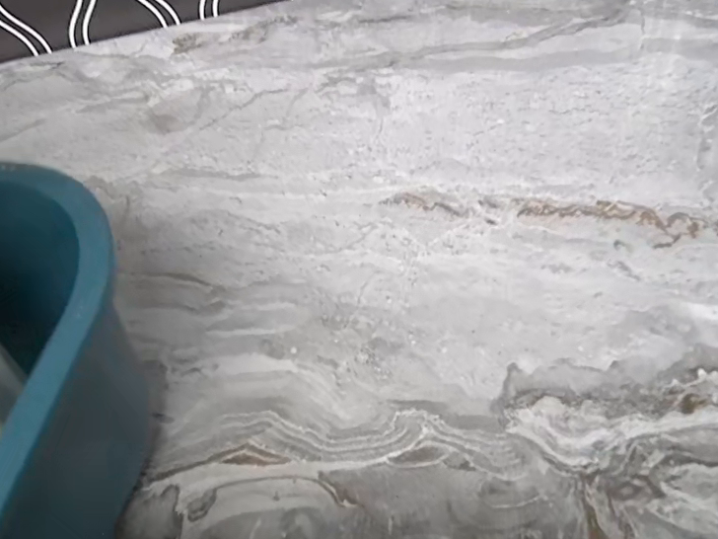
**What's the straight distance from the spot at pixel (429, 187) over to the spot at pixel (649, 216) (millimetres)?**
Somewhere around 83 millimetres.

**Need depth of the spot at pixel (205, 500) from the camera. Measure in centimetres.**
18.7 centimetres, roughly.

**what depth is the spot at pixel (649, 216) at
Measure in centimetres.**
Around 24.0 centimetres.

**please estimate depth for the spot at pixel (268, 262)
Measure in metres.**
0.251 metres from the camera.

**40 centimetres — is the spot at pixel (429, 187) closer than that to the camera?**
yes

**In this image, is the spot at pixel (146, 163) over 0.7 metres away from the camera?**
no

